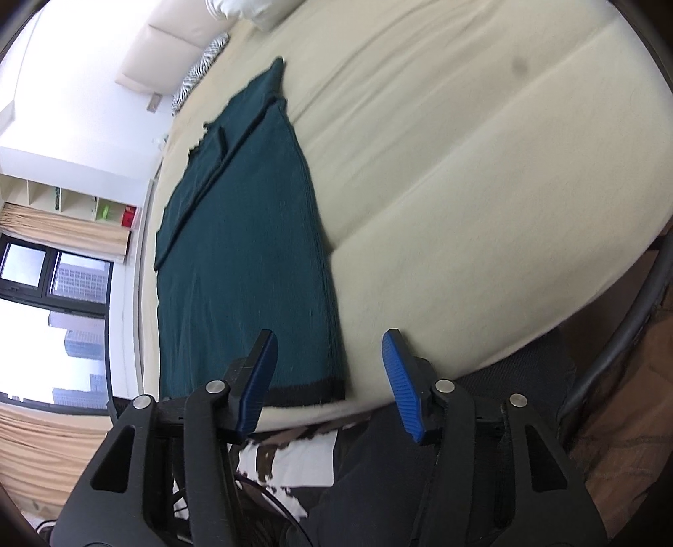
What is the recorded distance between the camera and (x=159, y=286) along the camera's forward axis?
569mm

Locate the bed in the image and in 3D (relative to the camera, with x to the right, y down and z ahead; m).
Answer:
[463, 168], at (0.083, -0.065, 0.139)

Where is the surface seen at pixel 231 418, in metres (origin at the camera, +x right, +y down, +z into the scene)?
(-0.030, 0.045, 0.069)

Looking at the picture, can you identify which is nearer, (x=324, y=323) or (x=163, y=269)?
(x=324, y=323)

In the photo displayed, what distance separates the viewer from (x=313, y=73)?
10.86 inches

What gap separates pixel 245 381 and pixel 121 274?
122.52 inches

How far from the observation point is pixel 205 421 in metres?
0.062

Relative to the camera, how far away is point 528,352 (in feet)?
0.316

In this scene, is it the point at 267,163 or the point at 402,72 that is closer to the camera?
the point at 402,72

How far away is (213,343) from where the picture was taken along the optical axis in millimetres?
313

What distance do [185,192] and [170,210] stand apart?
10.7cm

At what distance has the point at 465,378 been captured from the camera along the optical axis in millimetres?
119

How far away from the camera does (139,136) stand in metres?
1.734

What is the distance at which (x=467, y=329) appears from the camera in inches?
4.82

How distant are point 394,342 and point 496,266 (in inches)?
2.62

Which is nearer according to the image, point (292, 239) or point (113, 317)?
point (292, 239)

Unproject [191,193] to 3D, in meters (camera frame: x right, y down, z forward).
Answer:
(-0.281, -0.164, 0.473)

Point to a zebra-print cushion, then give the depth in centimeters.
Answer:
(197, 71), 107.2 centimeters

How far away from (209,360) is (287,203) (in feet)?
0.749
